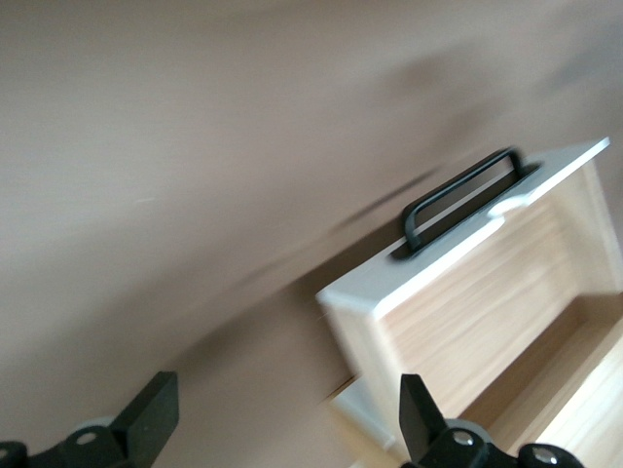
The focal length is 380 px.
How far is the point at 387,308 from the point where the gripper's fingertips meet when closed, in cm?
11.2

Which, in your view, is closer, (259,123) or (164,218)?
(164,218)

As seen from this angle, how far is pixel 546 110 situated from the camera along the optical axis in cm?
62.5

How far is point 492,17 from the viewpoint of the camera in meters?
0.547

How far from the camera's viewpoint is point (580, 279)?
0.462m

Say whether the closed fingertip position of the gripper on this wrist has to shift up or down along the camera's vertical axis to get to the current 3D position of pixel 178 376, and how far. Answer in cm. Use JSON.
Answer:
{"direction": "down", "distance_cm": 7.3}

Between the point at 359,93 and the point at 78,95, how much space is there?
0.288m

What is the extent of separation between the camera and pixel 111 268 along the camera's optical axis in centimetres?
33.2

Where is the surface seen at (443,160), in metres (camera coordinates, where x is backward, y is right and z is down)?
(-0.518, 0.177, -0.107)

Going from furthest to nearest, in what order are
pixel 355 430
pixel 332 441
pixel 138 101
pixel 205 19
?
pixel 332 441
pixel 355 430
pixel 205 19
pixel 138 101

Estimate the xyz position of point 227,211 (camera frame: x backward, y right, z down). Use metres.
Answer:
(-0.379, -0.087, -0.027)

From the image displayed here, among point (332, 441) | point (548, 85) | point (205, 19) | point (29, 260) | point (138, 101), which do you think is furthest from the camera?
point (548, 85)

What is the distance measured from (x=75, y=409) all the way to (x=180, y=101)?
28.9 centimetres

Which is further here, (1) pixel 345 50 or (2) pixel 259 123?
(1) pixel 345 50

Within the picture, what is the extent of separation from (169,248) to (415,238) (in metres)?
0.224

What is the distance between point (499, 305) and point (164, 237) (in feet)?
1.189

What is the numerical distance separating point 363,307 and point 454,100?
1.260 feet

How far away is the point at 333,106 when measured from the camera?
42.9cm

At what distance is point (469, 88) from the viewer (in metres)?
0.534

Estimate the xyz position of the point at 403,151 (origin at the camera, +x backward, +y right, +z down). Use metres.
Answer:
(-0.483, 0.114, -0.111)

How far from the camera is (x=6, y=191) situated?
0.294 meters

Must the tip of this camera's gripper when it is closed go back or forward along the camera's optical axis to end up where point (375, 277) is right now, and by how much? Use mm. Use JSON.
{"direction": "forward", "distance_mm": 142}

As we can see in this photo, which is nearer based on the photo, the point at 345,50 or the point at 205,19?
the point at 205,19

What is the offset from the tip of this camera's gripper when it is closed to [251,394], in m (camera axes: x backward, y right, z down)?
(-0.240, -0.057, 0.105)

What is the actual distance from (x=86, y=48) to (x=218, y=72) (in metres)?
0.111

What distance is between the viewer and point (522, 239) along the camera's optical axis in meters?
0.435

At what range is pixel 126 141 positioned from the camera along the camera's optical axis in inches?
13.06
